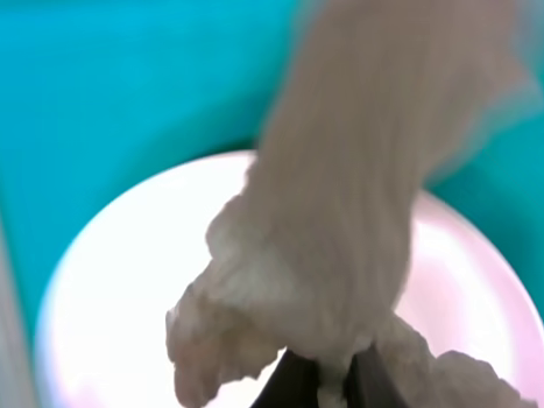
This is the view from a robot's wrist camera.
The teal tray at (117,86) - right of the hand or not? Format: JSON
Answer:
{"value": false}
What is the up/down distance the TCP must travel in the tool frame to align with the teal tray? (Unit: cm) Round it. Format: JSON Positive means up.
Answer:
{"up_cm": 5}
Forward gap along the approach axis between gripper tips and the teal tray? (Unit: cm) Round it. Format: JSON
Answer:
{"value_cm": 7}
